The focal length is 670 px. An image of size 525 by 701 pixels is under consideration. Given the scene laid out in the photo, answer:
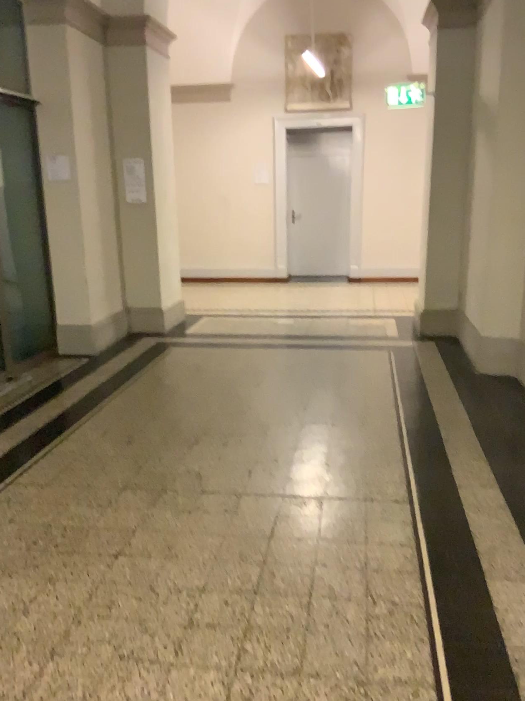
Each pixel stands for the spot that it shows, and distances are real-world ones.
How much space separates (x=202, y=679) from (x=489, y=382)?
3602 millimetres

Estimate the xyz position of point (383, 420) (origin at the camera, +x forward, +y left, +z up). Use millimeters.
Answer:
(4246, -769, -445)

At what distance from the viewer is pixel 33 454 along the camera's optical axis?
12.4ft

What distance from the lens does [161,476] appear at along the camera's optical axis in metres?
3.47

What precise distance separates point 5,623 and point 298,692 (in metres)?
1.06

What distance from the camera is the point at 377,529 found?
114 inches

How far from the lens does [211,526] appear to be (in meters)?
2.93

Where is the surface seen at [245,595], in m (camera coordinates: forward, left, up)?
(2.43, 0.06, -0.90)

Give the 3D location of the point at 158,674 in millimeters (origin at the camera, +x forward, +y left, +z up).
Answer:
(2037, 320, -993)

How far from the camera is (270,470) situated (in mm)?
3527

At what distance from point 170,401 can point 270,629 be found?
8.65ft

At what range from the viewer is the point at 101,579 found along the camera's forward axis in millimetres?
2543

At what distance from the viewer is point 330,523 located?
2.95 m

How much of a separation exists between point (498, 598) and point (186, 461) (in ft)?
6.03

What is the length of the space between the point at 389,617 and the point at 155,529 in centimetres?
111

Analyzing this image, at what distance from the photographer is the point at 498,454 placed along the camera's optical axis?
12.0ft

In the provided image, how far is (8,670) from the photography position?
6.76 feet
